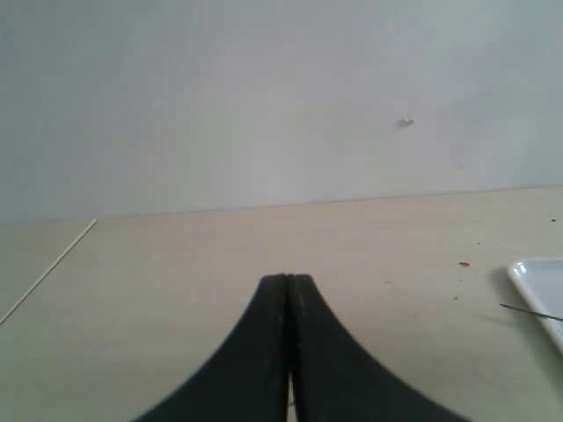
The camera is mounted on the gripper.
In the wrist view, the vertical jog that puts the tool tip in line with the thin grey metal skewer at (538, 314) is 7.2 inches down.
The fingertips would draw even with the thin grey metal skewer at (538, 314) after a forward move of 9.7 inches.
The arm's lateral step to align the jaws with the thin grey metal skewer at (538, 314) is 9.6 inches right.
